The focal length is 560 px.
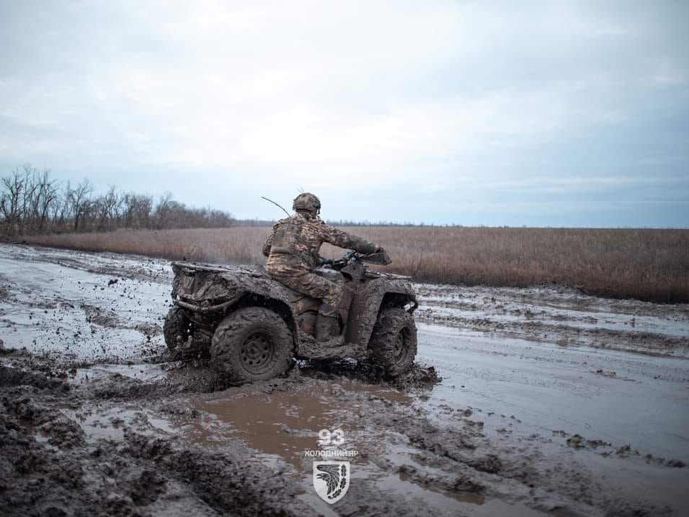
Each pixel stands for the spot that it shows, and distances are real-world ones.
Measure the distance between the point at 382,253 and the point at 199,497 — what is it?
3841mm

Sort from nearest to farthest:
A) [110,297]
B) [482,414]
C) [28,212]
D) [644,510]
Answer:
1. [644,510]
2. [482,414]
3. [110,297]
4. [28,212]

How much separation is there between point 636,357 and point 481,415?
4093 mm

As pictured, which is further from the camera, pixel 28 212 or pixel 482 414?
pixel 28 212

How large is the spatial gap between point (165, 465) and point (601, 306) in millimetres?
11621

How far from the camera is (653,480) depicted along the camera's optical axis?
412cm

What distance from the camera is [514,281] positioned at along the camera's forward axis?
16.3 meters

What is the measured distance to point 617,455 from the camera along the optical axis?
458 cm

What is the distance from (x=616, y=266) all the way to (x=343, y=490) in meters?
16.2

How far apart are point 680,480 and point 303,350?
3635 mm

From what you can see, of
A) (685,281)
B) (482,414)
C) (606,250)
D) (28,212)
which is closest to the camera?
(482,414)

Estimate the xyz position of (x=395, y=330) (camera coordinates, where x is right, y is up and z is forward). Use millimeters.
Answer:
(627, -885, 6821)

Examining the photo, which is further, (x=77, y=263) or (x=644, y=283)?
(x=77, y=263)

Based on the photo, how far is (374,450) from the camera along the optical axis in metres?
4.45

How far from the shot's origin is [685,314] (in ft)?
39.0

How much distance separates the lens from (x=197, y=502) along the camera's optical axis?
343 centimetres

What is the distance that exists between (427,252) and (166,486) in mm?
20048

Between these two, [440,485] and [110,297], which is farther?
[110,297]

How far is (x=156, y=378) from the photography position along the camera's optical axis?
6.05 metres

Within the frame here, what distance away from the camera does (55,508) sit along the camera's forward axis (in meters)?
3.08

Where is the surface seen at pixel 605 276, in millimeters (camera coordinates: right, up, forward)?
(7248, -490, 15612)

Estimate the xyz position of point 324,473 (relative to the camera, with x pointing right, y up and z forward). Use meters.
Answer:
(-0.15, -1.53, 3.96)

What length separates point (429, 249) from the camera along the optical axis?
82.1ft
